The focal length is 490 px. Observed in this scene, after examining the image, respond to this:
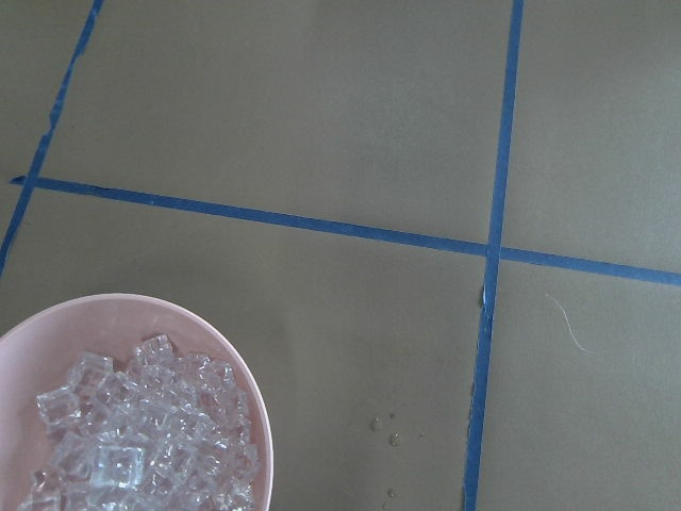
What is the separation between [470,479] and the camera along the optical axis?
0.36 metres

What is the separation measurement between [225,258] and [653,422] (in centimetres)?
35.2

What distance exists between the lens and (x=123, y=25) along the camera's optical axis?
0.47 m

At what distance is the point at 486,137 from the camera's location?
0.43 meters

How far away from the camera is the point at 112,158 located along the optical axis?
17.19 inches

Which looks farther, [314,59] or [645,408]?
[314,59]

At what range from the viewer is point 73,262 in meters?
0.41

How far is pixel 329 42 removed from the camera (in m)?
0.46

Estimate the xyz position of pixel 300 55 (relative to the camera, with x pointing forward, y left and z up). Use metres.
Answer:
(0.458, 0.038, 0.184)

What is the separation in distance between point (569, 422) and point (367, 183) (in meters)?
0.24

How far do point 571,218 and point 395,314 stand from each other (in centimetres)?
16.7

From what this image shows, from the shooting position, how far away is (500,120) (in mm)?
433

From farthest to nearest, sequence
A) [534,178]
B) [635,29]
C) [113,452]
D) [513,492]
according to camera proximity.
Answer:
[635,29] > [534,178] > [513,492] > [113,452]

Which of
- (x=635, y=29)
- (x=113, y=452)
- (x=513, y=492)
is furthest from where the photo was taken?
(x=635, y=29)

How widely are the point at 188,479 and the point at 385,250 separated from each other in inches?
8.64

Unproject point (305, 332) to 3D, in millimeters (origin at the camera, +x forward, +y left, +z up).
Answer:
(389, 28, -62)

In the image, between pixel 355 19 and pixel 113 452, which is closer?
pixel 113 452

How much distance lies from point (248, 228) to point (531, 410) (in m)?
0.26

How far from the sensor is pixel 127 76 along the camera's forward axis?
459 mm

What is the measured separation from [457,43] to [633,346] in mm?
302

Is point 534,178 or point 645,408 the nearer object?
point 645,408

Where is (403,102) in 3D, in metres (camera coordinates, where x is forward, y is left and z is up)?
(0.441, -0.056, 0.136)

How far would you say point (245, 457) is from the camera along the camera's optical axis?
1.094 ft
